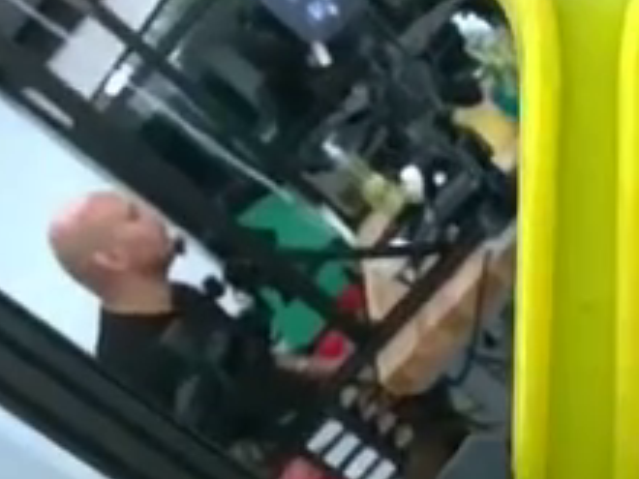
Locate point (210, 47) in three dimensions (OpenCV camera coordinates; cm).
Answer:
(-40.3, -75.2, 398.2)

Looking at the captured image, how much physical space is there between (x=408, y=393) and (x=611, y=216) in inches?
60.16

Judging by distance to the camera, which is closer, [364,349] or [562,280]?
[562,280]

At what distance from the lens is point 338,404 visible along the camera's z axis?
1.693 metres

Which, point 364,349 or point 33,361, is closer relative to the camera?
point 33,361

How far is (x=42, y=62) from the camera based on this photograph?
423.3cm

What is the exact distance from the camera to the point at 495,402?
160.5 centimetres

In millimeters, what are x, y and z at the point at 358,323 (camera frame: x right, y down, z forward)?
(77, 154, 1739)

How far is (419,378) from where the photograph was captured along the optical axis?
1576 millimetres

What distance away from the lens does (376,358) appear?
167.9 centimetres

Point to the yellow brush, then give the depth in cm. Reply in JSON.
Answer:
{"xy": [579, 245], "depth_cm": 9.2}

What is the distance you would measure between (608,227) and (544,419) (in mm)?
20

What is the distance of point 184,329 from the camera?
1.835 meters

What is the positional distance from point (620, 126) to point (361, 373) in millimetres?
1615

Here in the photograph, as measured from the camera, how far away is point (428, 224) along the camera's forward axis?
178.4cm

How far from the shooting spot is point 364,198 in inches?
88.90
